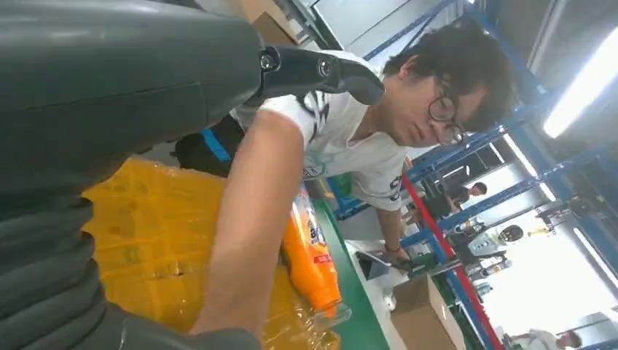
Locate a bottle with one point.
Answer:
[313,254]

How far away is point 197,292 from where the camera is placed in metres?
0.332

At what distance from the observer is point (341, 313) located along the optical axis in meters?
0.492
